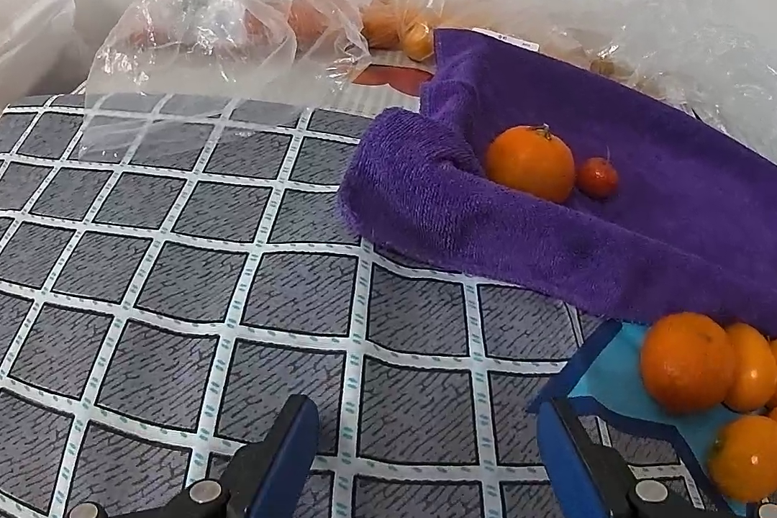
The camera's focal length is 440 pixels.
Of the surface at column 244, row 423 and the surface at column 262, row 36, the surface at column 244, row 423 is lower.
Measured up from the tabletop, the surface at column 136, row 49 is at 0.04 metres.
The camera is 0.12 metres above the tabletop.
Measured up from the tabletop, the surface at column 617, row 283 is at 0.02 metres.
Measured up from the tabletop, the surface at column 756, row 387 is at 0.02 metres.
